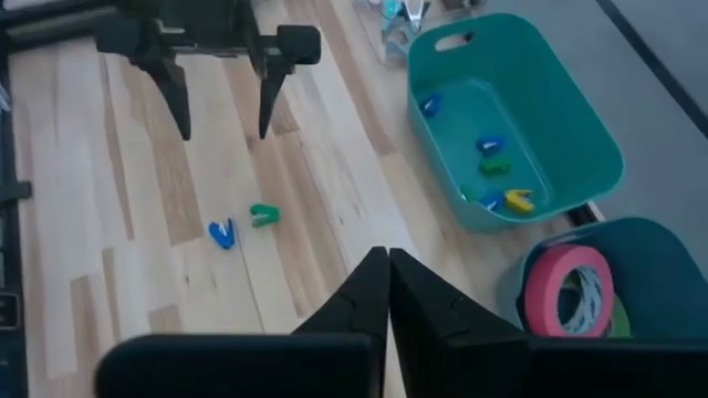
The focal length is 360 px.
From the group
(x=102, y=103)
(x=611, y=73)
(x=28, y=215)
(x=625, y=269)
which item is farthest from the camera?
(x=611, y=73)

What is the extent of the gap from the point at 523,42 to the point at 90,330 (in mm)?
673

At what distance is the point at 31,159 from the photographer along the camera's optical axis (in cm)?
51.6

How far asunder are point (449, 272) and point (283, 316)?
222mm

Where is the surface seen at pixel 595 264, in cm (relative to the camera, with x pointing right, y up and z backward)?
(27.5, -7.3, -41.1)

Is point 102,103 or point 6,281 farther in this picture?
point 102,103

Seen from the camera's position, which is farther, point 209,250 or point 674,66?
point 674,66

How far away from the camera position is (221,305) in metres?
0.455

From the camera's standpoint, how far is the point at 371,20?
621mm

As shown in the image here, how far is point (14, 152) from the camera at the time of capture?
51.9 centimetres

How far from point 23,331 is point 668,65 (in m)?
2.469

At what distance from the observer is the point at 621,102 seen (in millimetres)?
1659

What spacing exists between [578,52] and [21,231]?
2.147 meters

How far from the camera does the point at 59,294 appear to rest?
0.453 meters

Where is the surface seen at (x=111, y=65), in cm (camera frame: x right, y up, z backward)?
(-39.8, 22.0, -57.7)

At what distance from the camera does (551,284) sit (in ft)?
1.246

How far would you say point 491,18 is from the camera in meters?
0.479
